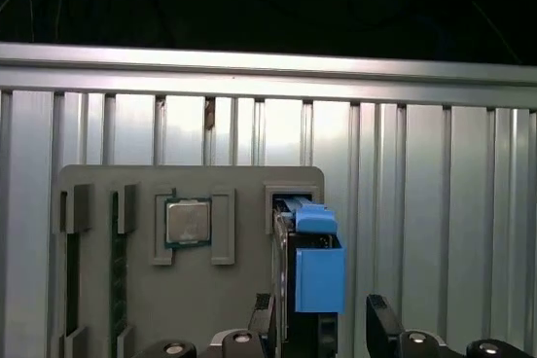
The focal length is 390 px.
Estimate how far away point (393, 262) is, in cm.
32.4
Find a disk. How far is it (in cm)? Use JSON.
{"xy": [315, 268], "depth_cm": 15.7}
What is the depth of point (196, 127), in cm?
31.3
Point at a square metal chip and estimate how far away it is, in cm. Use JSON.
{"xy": [186, 222], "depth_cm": 29.5}
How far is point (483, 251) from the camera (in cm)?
32.9
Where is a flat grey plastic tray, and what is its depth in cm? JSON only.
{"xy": [247, 187], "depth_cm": 30.7}
